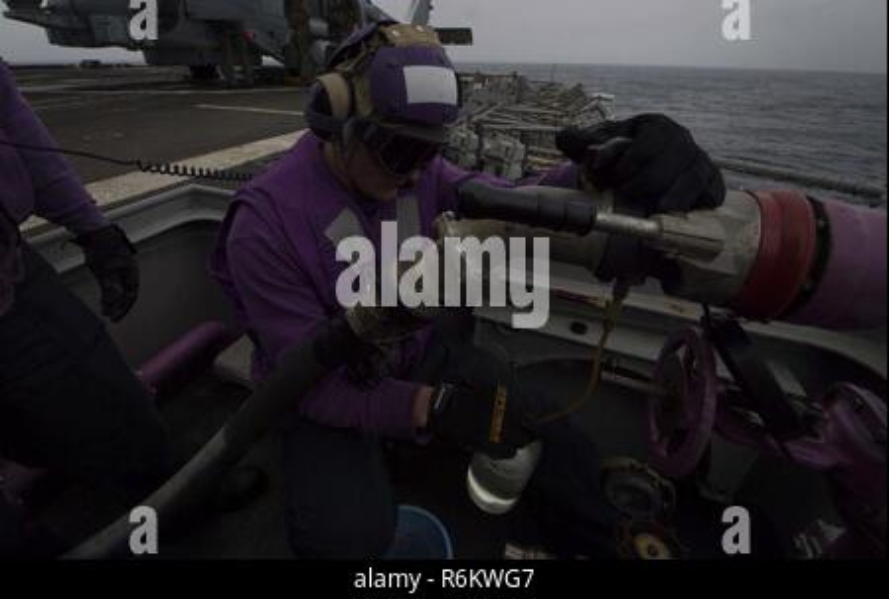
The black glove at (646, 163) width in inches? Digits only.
5.1

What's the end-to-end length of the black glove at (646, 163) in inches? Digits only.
9.4

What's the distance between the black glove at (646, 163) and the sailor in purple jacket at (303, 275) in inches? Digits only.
27.4

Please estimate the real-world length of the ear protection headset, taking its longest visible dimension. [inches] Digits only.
10.1

